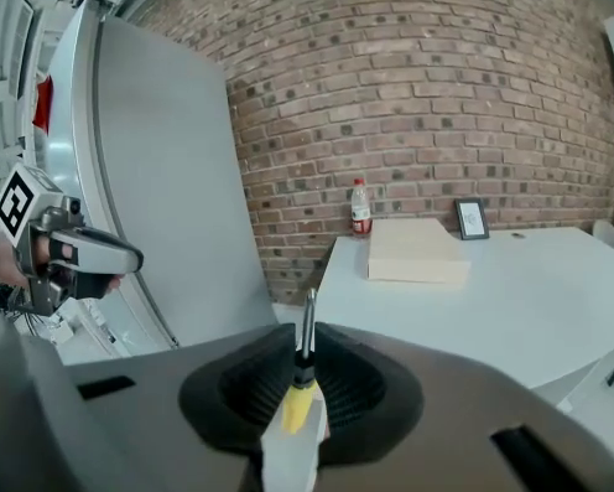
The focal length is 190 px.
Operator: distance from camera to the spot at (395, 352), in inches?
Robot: It's about 3 in away.
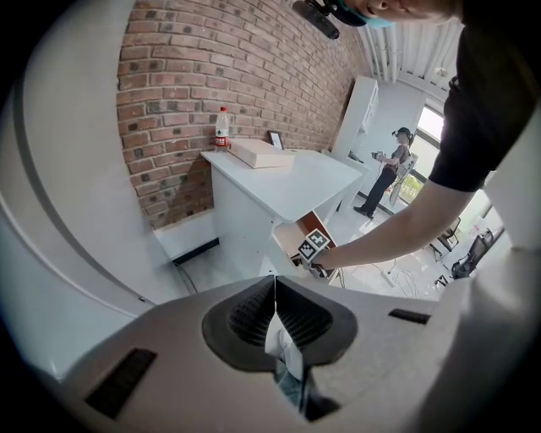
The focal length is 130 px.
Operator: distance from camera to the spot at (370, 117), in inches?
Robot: It's about 58 in away.
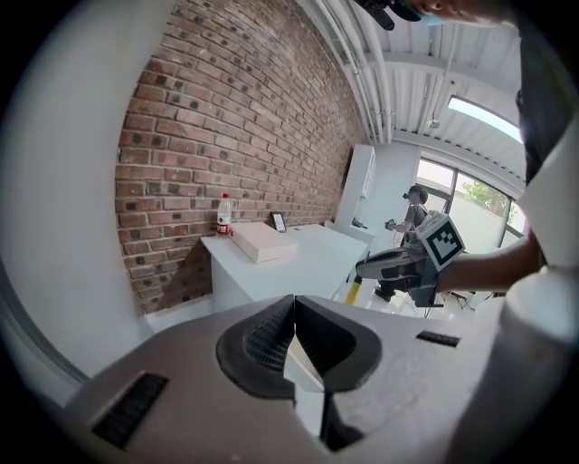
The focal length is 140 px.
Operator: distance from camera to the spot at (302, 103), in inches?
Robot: It's about 31 in away.
